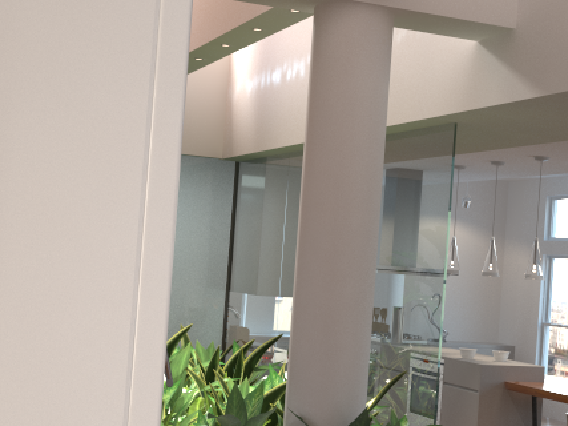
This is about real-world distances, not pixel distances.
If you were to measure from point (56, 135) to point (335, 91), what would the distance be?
364cm

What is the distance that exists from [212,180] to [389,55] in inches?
171

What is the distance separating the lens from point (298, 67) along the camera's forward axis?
746 centimetres

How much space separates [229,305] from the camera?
29.4 feet

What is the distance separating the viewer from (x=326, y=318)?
463 cm

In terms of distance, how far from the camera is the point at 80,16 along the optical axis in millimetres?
1098

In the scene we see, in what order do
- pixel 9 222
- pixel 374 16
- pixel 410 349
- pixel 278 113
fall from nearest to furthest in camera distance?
1. pixel 9 222
2. pixel 374 16
3. pixel 410 349
4. pixel 278 113

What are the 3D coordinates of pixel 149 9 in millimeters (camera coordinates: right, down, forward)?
(-123, -188, 1119)

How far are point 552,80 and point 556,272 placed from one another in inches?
355

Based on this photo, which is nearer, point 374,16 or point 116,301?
point 116,301

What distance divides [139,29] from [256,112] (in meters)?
7.13

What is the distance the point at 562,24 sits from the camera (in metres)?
4.55

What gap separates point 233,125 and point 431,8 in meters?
4.08

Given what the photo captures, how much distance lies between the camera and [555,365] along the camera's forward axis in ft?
42.8

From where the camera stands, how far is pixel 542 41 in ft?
15.3

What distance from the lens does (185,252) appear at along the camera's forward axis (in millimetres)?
8919

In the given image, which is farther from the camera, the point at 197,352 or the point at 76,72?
the point at 197,352

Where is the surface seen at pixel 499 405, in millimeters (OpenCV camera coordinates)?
(1718, 1537, 9280)

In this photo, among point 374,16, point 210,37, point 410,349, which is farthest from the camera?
point 210,37

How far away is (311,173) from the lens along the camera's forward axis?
4711mm

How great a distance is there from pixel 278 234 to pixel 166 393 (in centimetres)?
208

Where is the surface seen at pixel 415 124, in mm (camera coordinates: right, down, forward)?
(660, -444, 5892)

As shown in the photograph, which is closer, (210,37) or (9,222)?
(9,222)
